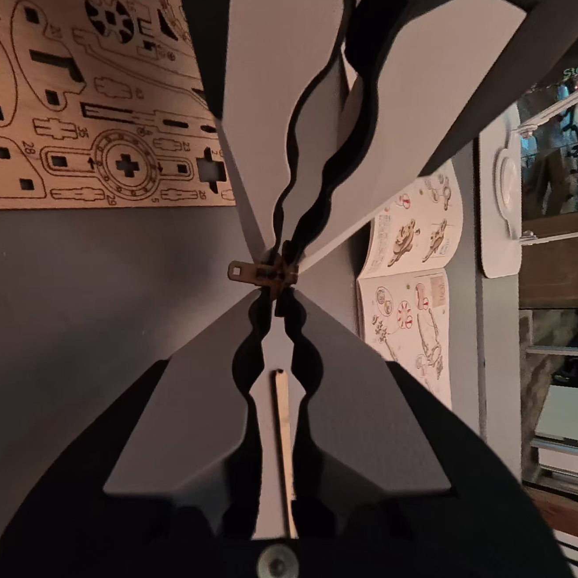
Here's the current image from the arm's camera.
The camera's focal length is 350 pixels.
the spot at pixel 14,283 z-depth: 11.1 centimetres
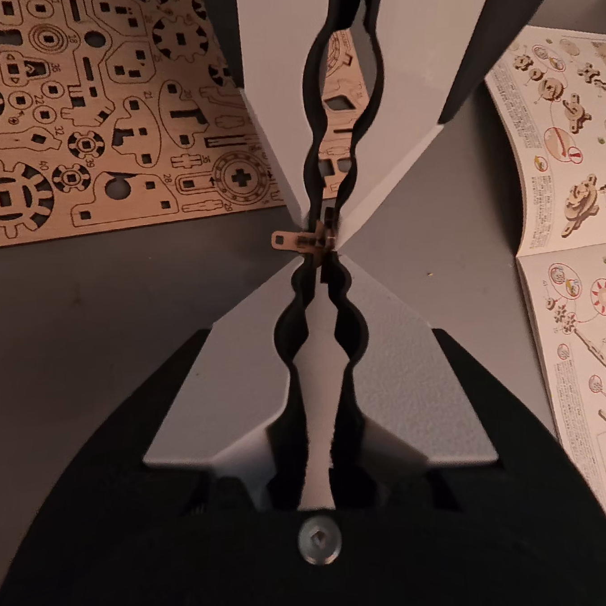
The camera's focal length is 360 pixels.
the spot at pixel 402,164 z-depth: 11.3 centimetres
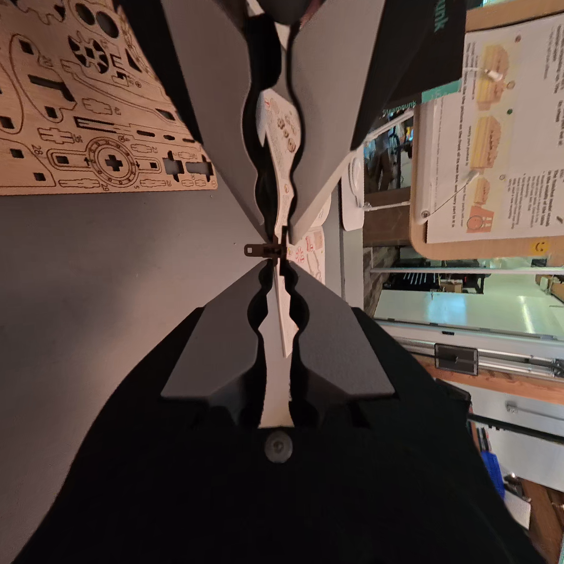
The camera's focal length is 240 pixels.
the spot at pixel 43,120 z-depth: 10.6 centimetres
